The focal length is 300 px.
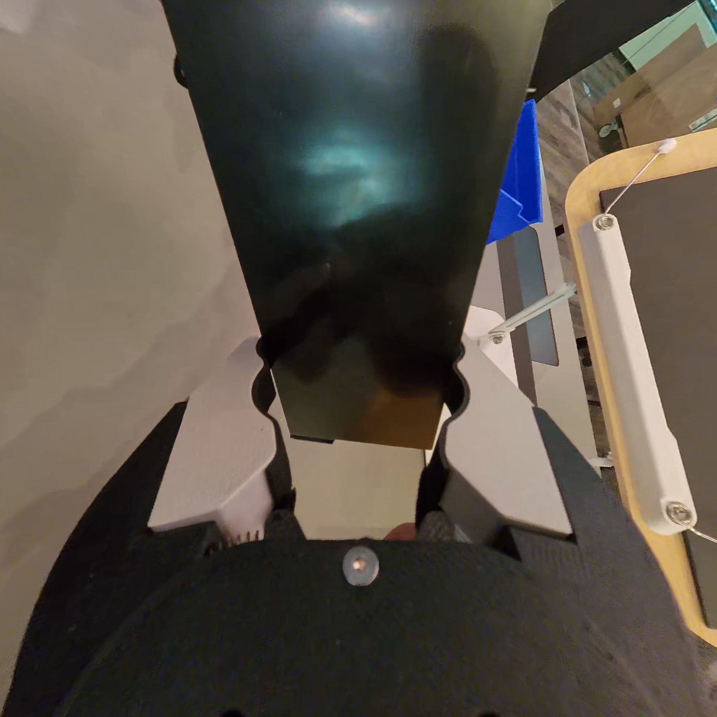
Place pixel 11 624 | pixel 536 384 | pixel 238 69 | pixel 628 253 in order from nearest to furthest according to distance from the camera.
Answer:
pixel 238 69, pixel 11 624, pixel 628 253, pixel 536 384

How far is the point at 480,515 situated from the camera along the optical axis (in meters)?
0.06

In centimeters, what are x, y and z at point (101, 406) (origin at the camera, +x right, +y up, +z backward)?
(-16.8, -3.1, -19.7)

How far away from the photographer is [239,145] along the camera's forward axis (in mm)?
70

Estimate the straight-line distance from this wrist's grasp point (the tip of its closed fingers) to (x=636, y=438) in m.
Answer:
0.18

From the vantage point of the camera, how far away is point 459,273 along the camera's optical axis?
0.280 feet

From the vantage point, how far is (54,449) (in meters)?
0.18

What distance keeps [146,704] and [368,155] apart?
0.321ft

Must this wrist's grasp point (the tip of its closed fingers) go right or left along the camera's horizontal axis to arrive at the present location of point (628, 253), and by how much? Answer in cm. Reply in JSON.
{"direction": "right", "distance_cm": 19.4}

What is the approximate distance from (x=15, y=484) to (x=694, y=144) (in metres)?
0.51

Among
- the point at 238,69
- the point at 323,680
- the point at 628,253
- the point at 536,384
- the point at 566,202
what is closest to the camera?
the point at 323,680

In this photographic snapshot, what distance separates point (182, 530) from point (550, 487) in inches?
3.02

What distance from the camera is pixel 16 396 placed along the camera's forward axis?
7.04 inches

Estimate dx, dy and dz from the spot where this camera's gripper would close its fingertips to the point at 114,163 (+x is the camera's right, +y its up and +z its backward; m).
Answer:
(-0.191, 0.137, -0.082)

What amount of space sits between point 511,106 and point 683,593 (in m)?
0.27

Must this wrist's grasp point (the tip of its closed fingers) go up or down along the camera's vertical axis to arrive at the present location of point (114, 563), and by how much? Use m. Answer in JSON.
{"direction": "down", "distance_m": 0.051}

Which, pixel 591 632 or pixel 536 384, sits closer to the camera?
pixel 591 632

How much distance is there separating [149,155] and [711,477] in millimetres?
454

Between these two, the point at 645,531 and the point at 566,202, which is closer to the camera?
the point at 645,531

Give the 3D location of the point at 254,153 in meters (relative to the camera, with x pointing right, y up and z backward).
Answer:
(-0.024, 0.048, -0.071)

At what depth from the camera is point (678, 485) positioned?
0.17 m

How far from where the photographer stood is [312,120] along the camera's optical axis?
0.07 meters

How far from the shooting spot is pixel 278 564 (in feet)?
0.16

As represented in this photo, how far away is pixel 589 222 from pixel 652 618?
0.838 feet

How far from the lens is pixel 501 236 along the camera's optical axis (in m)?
0.37

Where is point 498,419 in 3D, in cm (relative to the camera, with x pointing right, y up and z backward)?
(3.9, -1.7, -8.3)

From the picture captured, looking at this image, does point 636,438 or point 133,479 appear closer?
point 133,479
